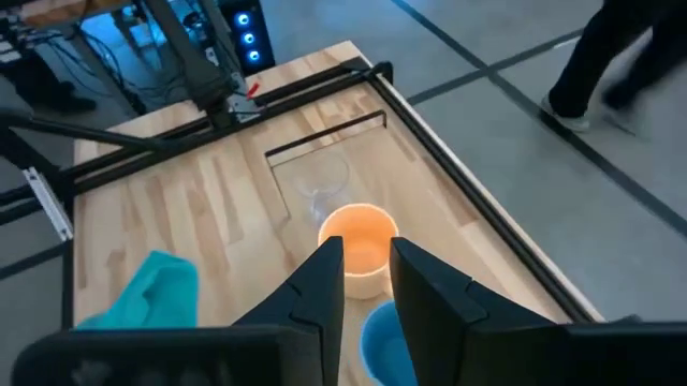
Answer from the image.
depth diff pixel (418, 61) - pixel (664, 218): 0.8 meters
camera range to pixel (573, 217): 1.5 meters
real distance pixel (664, 218) to pixel (584, 76): 0.7 meters
true distance pixel (19, 285) to pixel (573, 217): 2.5 meters
lens-to-pixel (52, 128) distance: 0.6 meters
farther from viewpoint pixel (523, 350) vs pixel (584, 76): Pixel (584, 76)
direct distance pixel (418, 61)–pixel (523, 350): 2.5 meters
